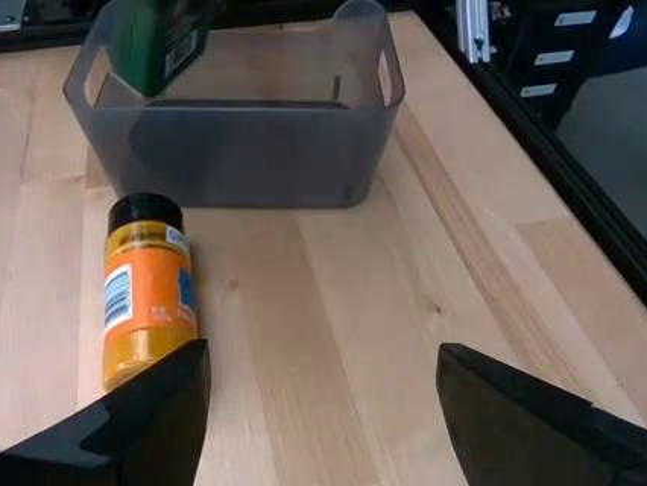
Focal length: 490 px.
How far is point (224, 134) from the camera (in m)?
0.29
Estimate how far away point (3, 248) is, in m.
0.32
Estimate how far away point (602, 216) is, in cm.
33.3
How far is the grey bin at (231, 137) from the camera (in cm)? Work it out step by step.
True span: about 18.7 cm
Opposite edges: (69, 104), (398, 104)
Span in the image = 398 - 69 = 329 px
Distance from the camera = focal length * true span / span in the image = 490 * 18.7 / 329 = 27.9 cm
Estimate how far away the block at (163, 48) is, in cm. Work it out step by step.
True span: about 4.9 cm
Opposite edges: (111, 48), (202, 48)
Span in the image = 202 - 111 = 91 px
Distance from the camera = focal length * true span / span in the image = 490 * 4.9 / 91 = 26.4 cm
